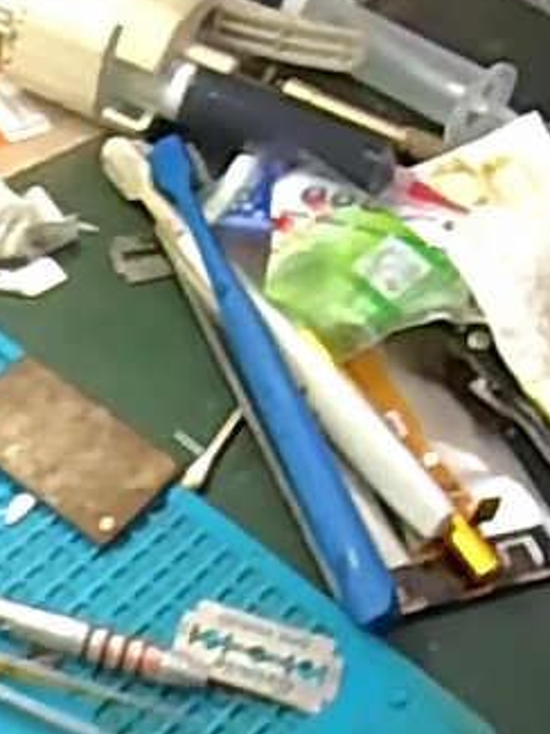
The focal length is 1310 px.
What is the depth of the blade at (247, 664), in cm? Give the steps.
Edge pixels: (178, 627), (341, 684)
Physical size parallel to the image plane: about 4.4 cm
Size in the image = sqrt((341 - 178)^2 + (684 - 627)^2) = 173 px
Depth = focal length * physical size / size in the image = 1310 * 4.4 / 173 = 33.3 cm
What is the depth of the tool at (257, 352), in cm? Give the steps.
Edge pixels: (157, 140), (381, 628)
Physical size parallel to the image plane: about 16.3 cm
Size in the image = sqrt((381 - 157)^2 + (628 - 140)^2) = 537 px
Depth = focal length * physical size / size in the image = 1310 * 16.3 / 537 = 39.8 cm
